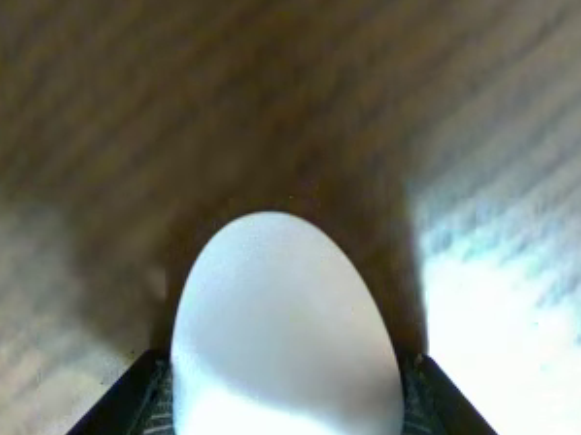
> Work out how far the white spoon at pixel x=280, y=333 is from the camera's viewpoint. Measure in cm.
~8.6 cm
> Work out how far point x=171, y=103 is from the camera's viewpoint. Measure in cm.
~7.9 cm
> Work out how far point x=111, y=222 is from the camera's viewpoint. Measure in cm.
~8.7 cm
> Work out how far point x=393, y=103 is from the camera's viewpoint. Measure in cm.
~7.9 cm
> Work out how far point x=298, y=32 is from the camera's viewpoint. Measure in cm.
~7.5 cm
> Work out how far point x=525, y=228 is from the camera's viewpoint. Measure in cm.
~8.7 cm
